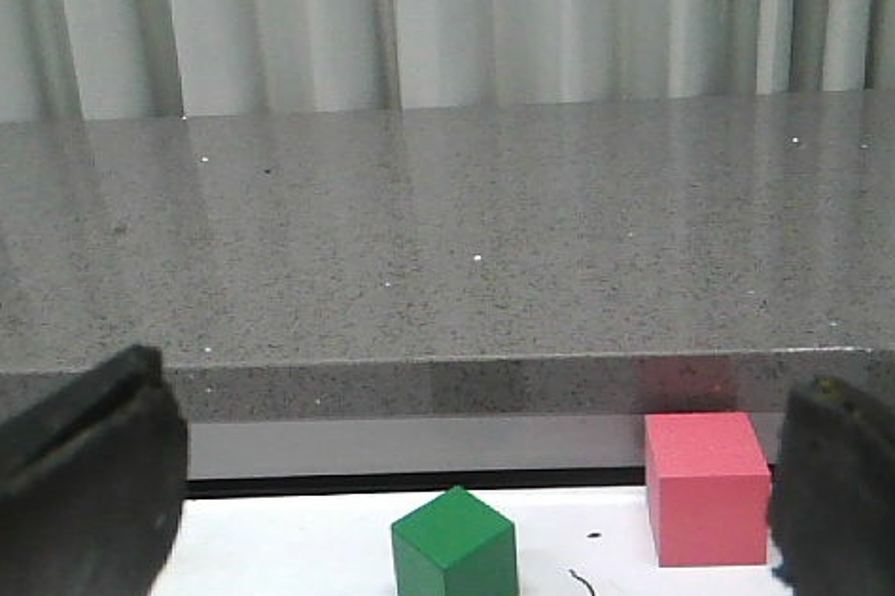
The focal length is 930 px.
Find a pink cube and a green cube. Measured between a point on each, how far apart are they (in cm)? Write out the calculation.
Pink cube: pixel (708, 473), depth ≈ 50.1 cm
Green cube: pixel (455, 545), depth ≈ 47.4 cm
Difference across the image ≈ 13.8 cm
Depth difference = 50.1 - 47.4 = 2.7 cm
Total distance = sqrt(difference across the image^2 + depth difference^2) = sqrt(13.8^2 + 2.7^2) = 14.1 cm
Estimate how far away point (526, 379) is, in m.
0.565
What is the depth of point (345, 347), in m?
0.582
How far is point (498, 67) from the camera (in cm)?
118.7
